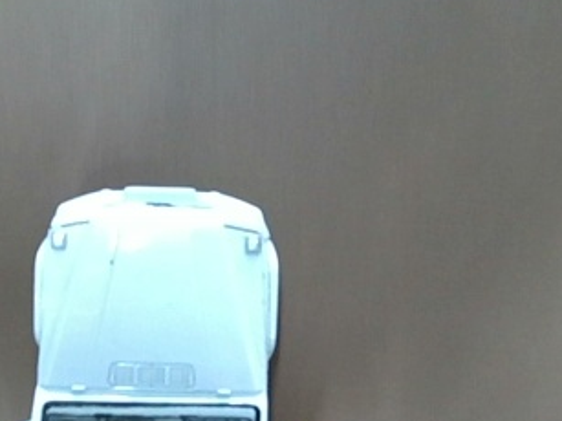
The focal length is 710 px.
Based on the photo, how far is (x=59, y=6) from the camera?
16.3cm

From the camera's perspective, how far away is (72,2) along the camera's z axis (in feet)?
0.54

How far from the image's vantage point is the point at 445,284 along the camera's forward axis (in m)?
0.17

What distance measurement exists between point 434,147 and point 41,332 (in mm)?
99

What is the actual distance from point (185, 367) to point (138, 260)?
0.076 ft

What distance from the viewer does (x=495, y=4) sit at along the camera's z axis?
17.5cm

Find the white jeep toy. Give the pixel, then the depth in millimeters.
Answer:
(149, 346), 137 millimeters

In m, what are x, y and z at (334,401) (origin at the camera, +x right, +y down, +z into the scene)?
(0.012, 0.046, 0.171)

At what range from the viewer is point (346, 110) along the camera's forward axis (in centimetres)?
17.1

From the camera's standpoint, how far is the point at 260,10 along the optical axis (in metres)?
0.17

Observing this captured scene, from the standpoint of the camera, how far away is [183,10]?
0.546 feet

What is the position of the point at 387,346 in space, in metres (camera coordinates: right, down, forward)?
(0.025, 0.033, 0.172)

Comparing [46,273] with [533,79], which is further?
[533,79]

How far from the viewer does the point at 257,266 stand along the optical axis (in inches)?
5.68

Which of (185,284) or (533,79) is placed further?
(533,79)

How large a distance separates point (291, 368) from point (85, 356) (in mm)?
54
